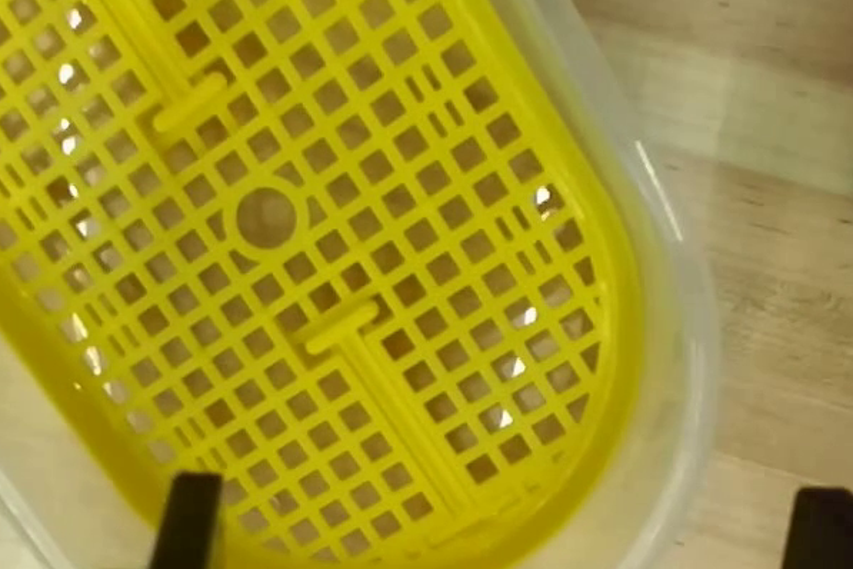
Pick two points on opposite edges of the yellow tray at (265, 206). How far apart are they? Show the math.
True size ~ 16.3 cm
Edge pixels: (21, 355), (514, 47)
Apparent size = sqrt((514 - 21)**2 + (355 - 47)**2) = 581 px
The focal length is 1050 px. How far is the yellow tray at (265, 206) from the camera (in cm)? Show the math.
Distance = focal length * true size / apparent size = 1050 * 16.3 / 581 = 29.5 cm
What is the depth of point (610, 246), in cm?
27.4
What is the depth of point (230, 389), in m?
0.306
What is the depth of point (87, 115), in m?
0.294
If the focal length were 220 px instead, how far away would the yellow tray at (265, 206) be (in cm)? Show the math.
Distance = focal length * true size / apparent size = 220 * 16.3 / 581 = 6.2 cm
